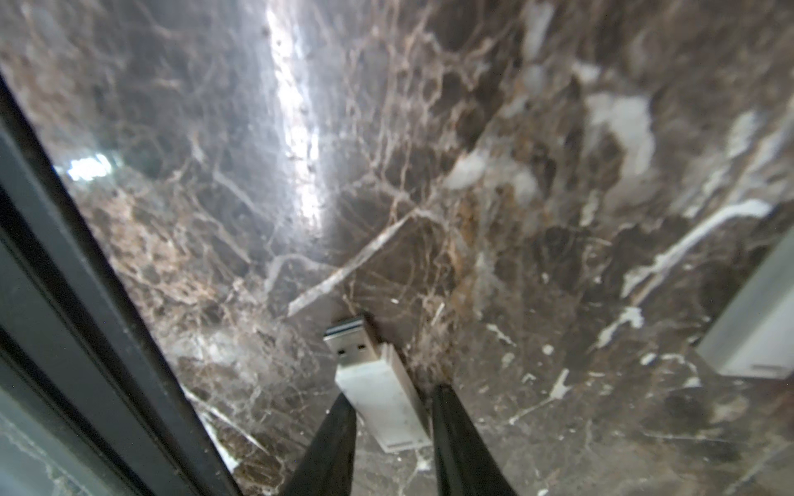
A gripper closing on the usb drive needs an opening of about 20 mm.
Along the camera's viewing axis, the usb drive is 81 mm out.
